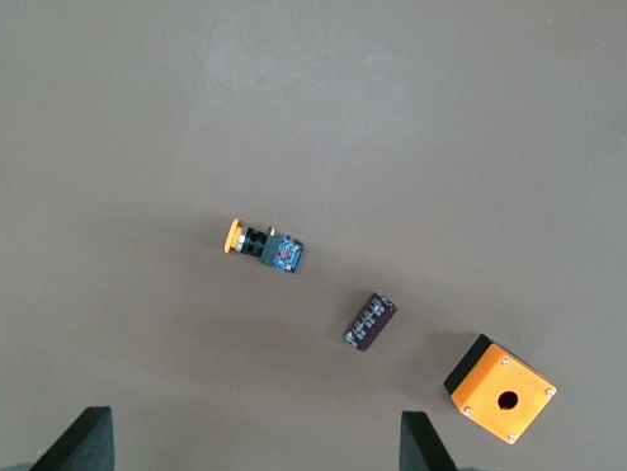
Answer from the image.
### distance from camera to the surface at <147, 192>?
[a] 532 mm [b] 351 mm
a

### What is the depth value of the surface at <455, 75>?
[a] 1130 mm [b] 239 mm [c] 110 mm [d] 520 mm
d

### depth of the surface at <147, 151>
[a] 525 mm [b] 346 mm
a

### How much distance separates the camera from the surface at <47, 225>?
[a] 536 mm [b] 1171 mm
a

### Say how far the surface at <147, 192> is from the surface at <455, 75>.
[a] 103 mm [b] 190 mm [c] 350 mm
c

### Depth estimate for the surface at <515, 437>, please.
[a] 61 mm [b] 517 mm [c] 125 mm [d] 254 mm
b

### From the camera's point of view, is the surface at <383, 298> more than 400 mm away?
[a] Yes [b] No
a

